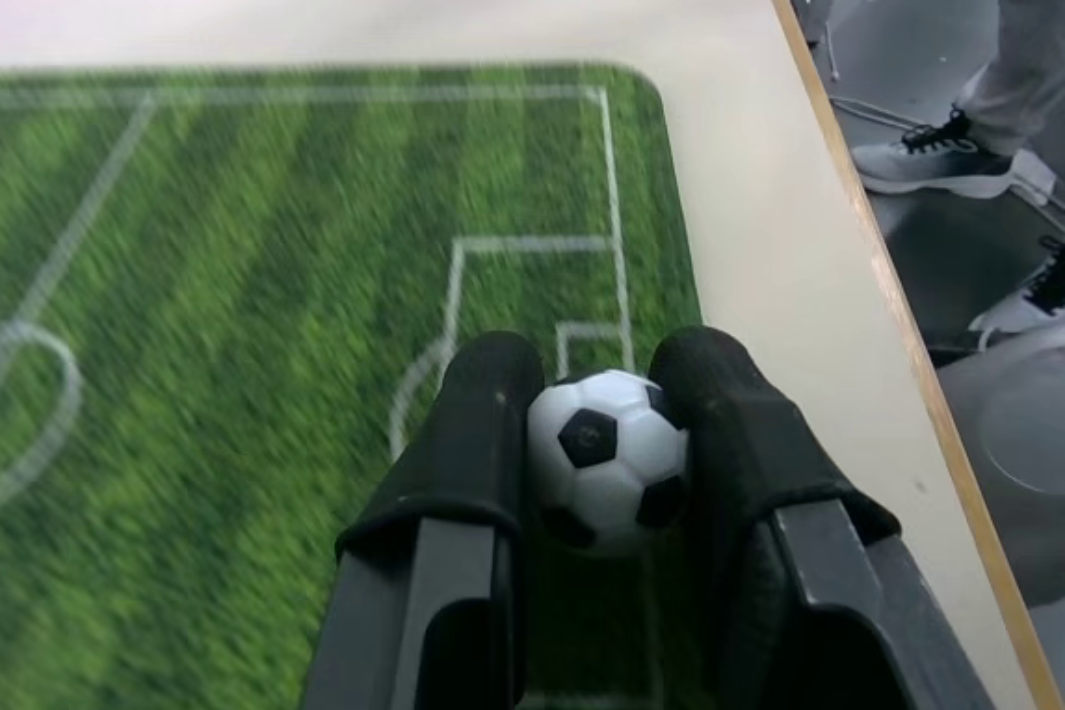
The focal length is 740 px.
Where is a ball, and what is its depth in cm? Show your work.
Location: (608, 443)
Opposite edges: (605, 372), (611, 556)
Size in the image = √((611 − 605)² + (556 − 372)²) = 184 px
Actual size ≈ 2.1 cm
Depth = focal length × actual size / size in the image = 740 × 2.1 / 184 = 8.4 cm
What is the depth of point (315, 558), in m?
0.11
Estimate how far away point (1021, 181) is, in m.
1.12
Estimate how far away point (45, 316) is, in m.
0.14
